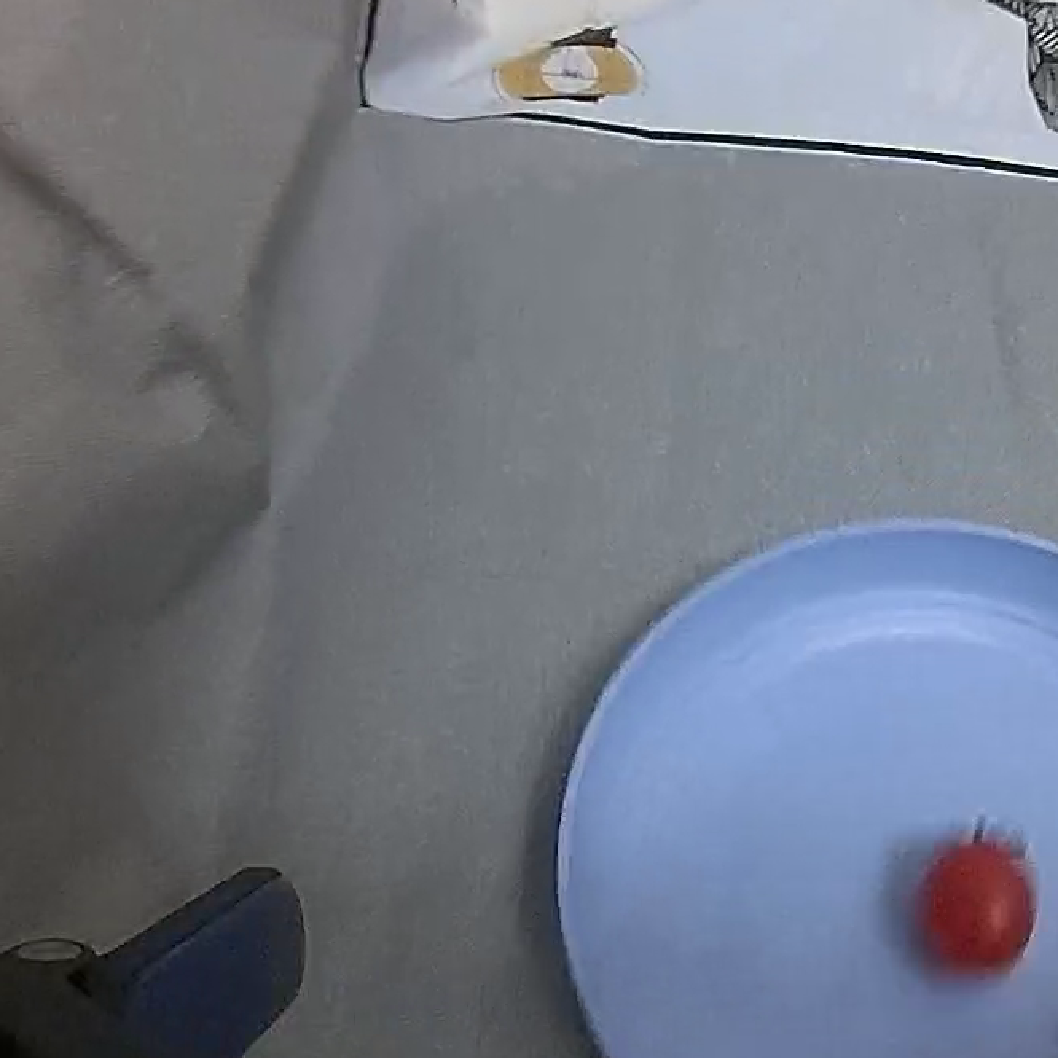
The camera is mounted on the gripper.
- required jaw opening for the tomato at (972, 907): 3 cm
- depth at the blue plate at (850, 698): 31 cm
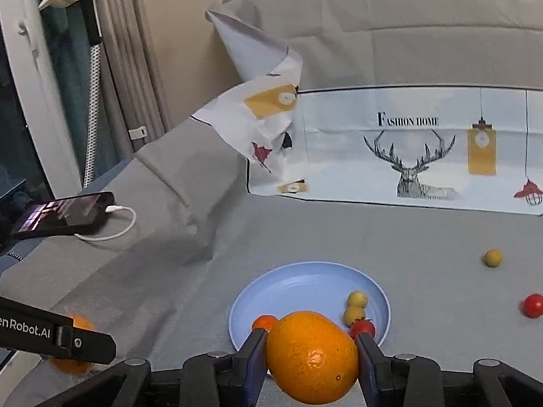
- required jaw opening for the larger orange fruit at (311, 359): 3 cm
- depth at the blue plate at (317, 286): 51 cm
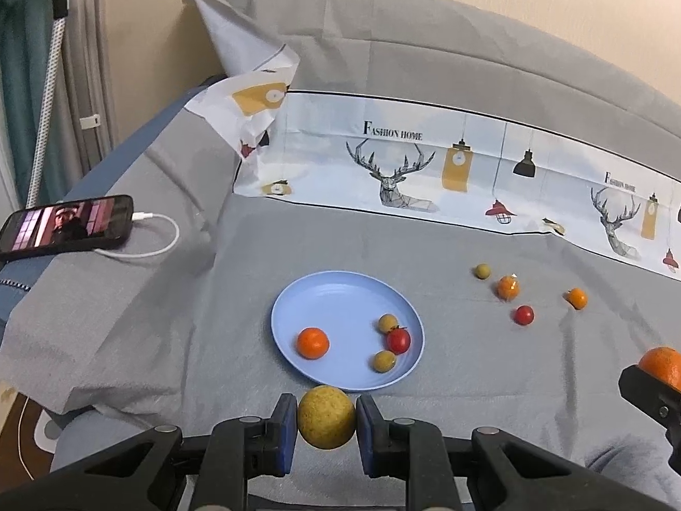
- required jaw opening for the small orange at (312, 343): 4 cm
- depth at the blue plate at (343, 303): 53 cm
